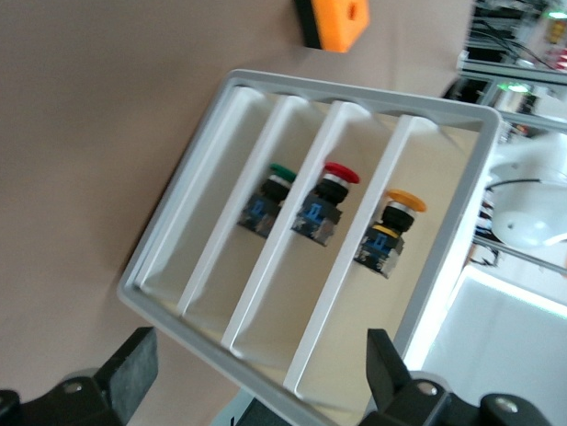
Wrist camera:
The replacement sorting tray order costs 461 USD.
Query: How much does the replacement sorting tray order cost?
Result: The replacement sorting tray order costs 461 USD.
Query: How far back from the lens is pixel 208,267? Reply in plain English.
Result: About 0.361 metres.
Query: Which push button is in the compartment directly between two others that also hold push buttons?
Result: The red push button is in the compartment between the other two.
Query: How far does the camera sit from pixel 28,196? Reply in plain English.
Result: Roughly 0.290 metres from the viewpoint.
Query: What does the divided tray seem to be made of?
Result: Light-coloured plastic
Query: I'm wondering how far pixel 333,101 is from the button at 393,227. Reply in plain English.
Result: roughly 0.139 metres
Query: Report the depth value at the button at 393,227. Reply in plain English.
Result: The depth is 0.320 metres.
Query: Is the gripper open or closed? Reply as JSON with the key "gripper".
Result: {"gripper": "open"}
